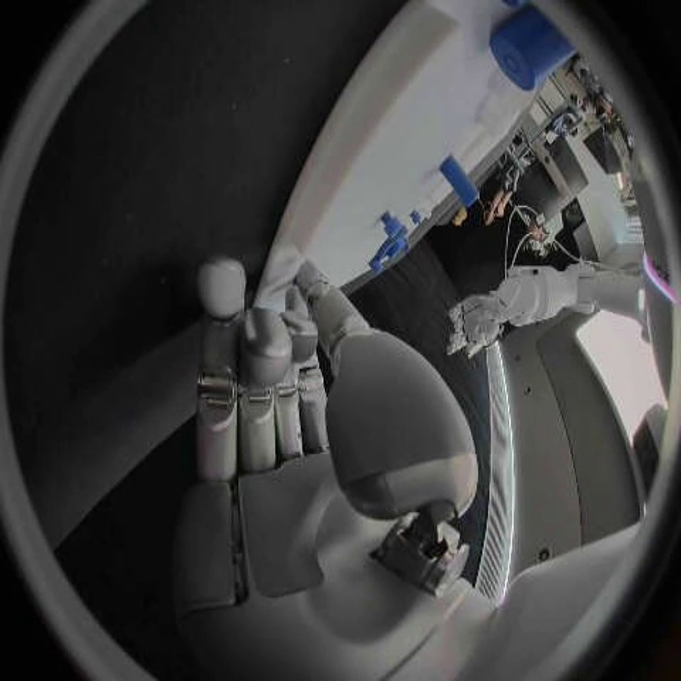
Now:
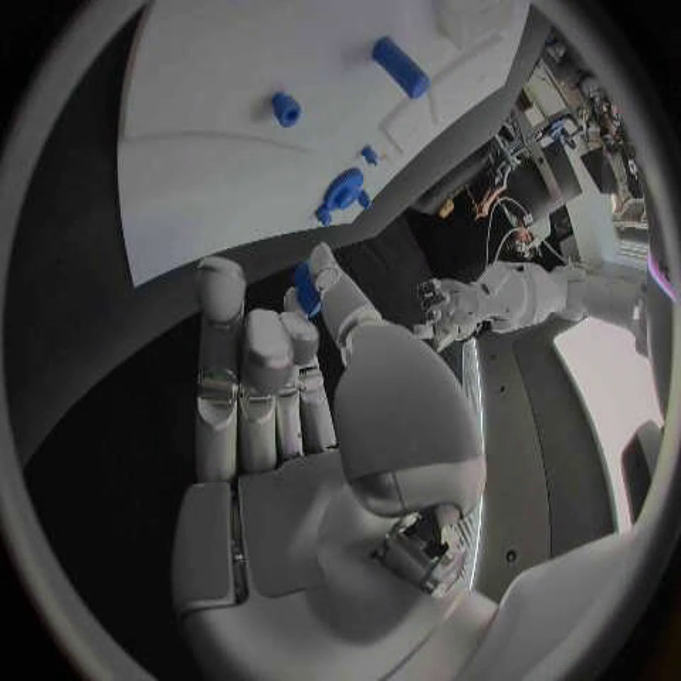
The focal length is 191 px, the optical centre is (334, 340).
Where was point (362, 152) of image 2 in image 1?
[410, 215]
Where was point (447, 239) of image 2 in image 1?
[463, 246]
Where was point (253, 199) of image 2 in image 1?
[340, 268]
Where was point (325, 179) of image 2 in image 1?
[383, 240]
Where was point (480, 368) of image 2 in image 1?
[505, 371]
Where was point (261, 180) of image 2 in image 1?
[349, 255]
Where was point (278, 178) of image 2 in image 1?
[359, 250]
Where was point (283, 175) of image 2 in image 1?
[361, 248]
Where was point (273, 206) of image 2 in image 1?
[348, 268]
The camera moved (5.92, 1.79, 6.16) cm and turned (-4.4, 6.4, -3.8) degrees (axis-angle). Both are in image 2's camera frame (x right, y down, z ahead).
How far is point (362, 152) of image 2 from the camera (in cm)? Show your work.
Match in image 1: (410, 215)
Lens distortion: too large to triangulate
Depth by eye: about 17.8 cm
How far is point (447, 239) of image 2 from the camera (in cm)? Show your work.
Match in image 1: (463, 246)
Lens distortion: too large to triangulate
Depth by eye: about 229.2 cm
